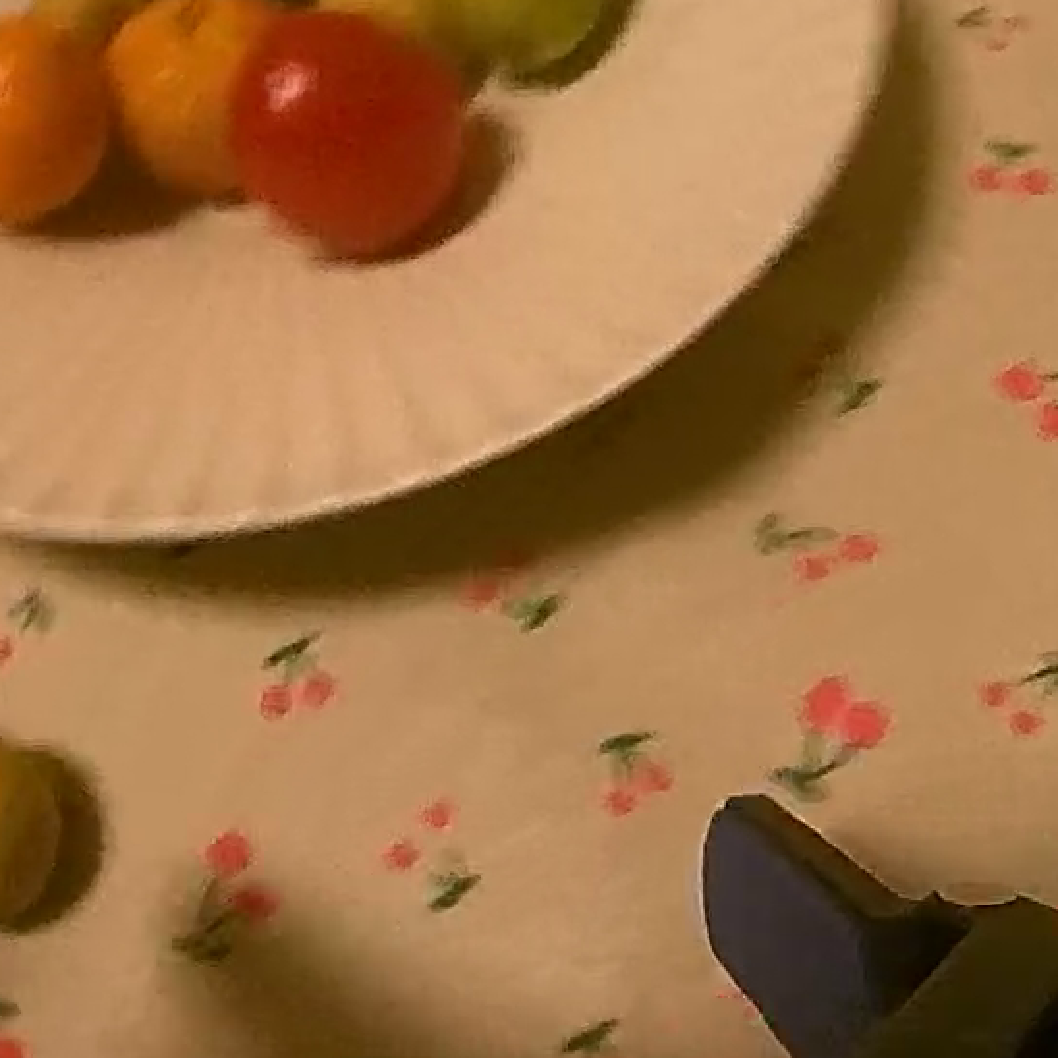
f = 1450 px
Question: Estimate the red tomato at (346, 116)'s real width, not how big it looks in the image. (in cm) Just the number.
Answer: 3.6

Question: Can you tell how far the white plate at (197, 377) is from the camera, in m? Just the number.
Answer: 0.213

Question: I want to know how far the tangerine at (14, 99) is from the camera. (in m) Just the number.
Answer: 0.221

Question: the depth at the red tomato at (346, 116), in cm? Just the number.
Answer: 20.6

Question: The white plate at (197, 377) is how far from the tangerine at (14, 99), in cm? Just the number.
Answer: 5.6

